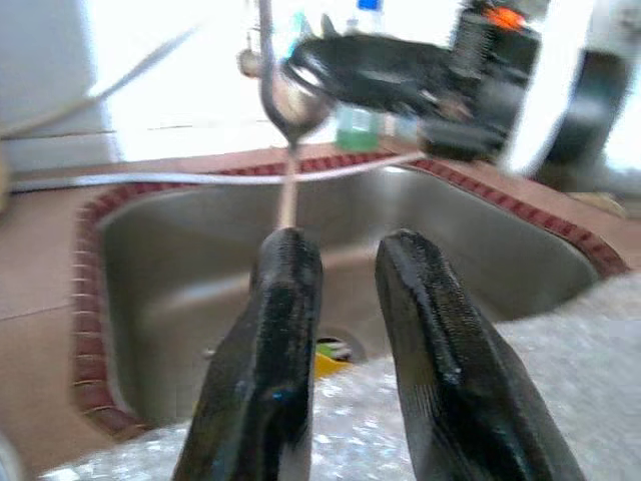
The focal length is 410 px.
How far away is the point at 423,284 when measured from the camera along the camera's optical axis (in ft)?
0.241

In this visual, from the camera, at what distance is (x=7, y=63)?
39.0cm

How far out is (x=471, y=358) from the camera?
0.199 ft

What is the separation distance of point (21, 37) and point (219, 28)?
0.637 feet

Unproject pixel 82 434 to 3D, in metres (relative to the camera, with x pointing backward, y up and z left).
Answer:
(-0.180, -0.087, 0.108)

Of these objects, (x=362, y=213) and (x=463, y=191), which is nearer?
(x=463, y=191)

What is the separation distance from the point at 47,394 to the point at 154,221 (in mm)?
250

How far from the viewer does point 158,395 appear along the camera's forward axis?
356 millimetres

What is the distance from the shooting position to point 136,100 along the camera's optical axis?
1.505ft

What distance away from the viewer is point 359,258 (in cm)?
58.4

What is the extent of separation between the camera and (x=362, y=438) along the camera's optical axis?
156 millimetres

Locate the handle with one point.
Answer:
[287,195]

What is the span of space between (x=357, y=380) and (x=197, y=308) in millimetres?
346

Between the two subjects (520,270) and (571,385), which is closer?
(571,385)

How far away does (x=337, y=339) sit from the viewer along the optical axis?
462 millimetres

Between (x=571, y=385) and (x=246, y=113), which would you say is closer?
(x=571, y=385)

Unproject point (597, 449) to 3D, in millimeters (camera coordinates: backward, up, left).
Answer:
(-159, -82, -108)

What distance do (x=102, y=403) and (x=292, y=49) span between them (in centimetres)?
18.9
